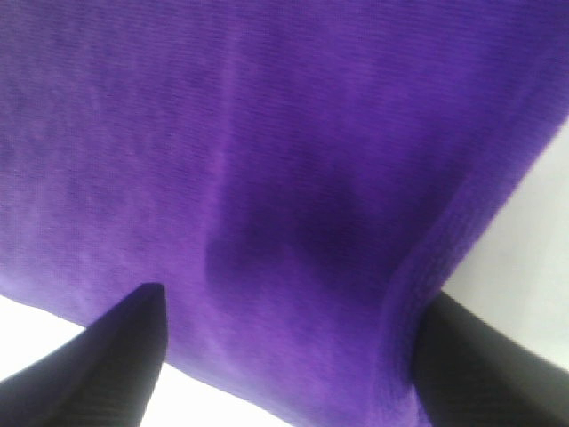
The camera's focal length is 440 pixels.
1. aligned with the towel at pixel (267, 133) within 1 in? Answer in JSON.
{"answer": false}
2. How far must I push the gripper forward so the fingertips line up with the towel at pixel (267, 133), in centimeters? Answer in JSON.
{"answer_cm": 1.0}
